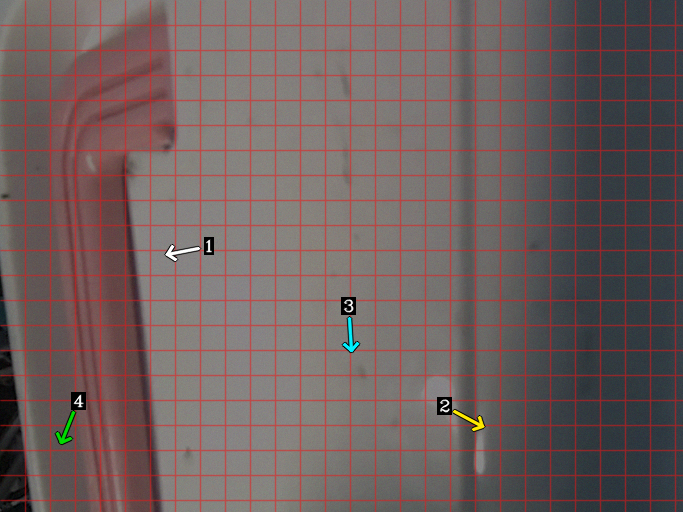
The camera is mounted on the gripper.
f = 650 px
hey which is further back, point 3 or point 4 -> Point 4
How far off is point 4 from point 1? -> About 6.6 cm
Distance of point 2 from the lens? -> About 6.5 cm
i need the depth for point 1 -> About 9.9 cm
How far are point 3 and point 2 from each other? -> About 1.8 cm
